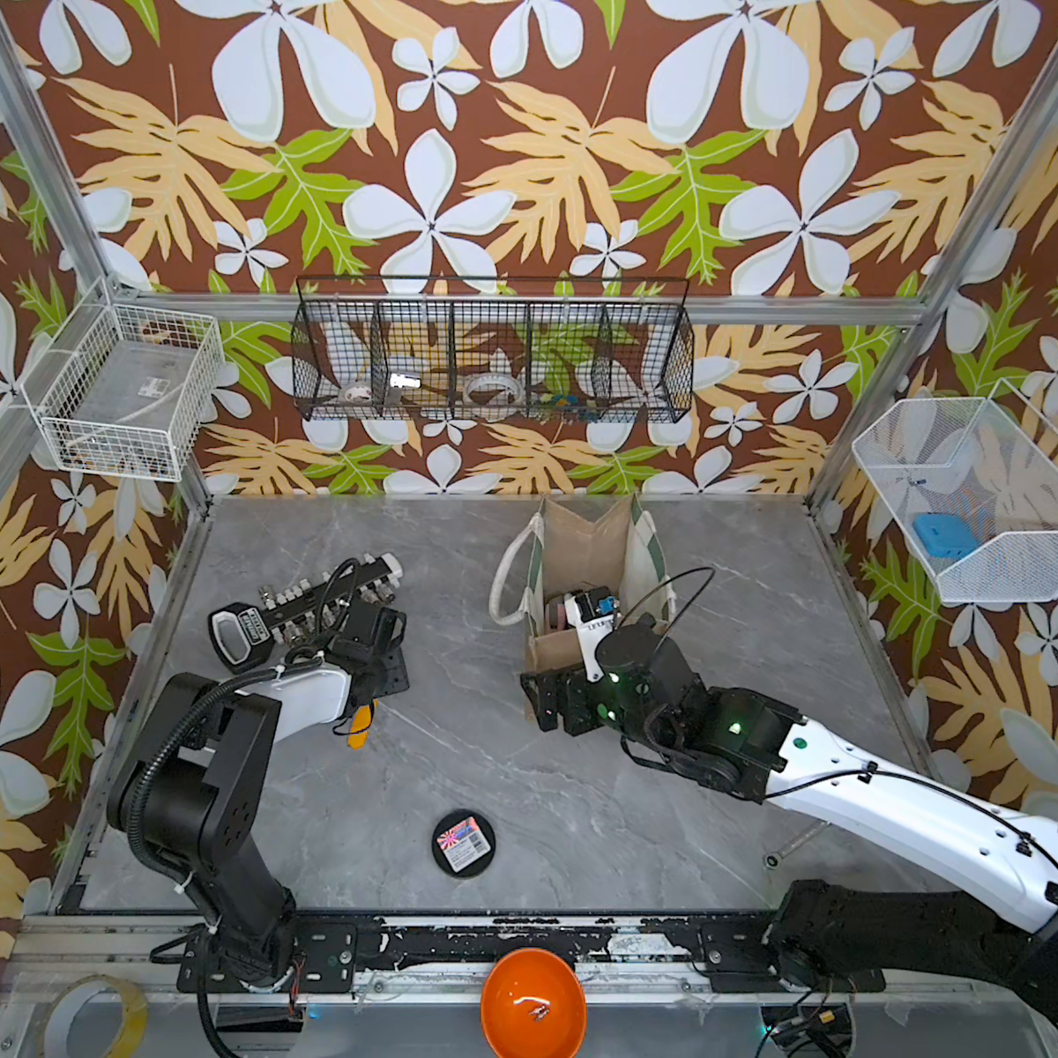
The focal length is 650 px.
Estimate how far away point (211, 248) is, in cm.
88.9
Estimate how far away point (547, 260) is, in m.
0.91
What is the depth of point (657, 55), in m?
0.72
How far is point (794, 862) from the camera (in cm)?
82.9
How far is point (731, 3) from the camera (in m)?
0.69
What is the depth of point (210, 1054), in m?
0.68
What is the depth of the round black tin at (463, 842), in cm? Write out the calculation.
Edges: (431, 842), (495, 842)
True span ≈ 8.2 cm
Span in the image = 495 - 431 = 64 px
Depth = focal length · true span / span in the image = 650 · 8.2 / 64 = 83.3 cm
